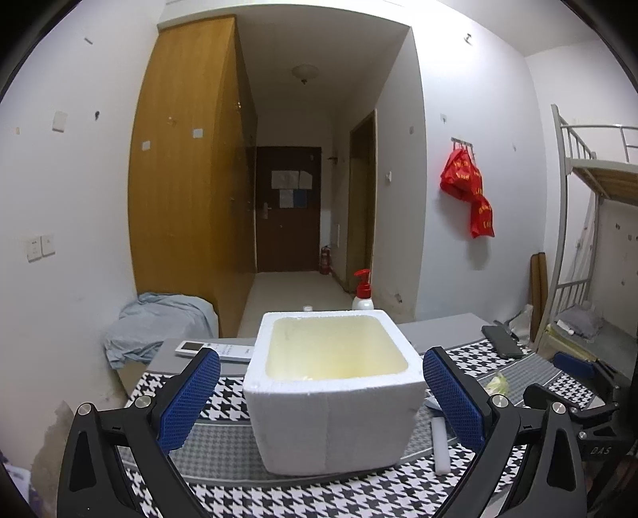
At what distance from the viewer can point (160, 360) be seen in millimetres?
448

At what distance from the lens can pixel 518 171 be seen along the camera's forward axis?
1407 mm

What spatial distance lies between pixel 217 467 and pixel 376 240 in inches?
83.83

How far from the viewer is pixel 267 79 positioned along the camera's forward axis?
2035 mm

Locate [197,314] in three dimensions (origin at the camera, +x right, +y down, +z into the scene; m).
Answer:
(-0.687, 0.203, 1.229)

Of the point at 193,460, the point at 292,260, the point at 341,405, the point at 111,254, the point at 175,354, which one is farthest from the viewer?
the point at 292,260

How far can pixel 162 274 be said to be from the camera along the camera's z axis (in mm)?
1305

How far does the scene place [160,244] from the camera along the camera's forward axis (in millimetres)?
1253

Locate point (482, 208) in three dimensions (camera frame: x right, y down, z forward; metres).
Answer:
(1.067, -0.460, 1.327)

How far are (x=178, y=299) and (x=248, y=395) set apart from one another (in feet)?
4.431

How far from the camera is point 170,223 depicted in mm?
1233

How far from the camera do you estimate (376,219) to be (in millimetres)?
2140

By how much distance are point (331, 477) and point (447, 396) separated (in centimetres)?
26.2

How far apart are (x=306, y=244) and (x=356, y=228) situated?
50.32 inches

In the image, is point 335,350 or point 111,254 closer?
point 335,350

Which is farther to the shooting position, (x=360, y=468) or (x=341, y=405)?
(x=360, y=468)

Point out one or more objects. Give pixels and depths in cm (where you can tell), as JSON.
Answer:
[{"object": "yellow-green wrapper", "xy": [497, 385], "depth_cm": 33.0}, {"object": "white foam box", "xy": [333, 393], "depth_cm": 19.4}, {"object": "remote", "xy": [234, 352], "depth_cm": 48.9}, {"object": "bunk bed", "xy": [564, 219]}]

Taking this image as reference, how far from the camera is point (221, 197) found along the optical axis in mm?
1536
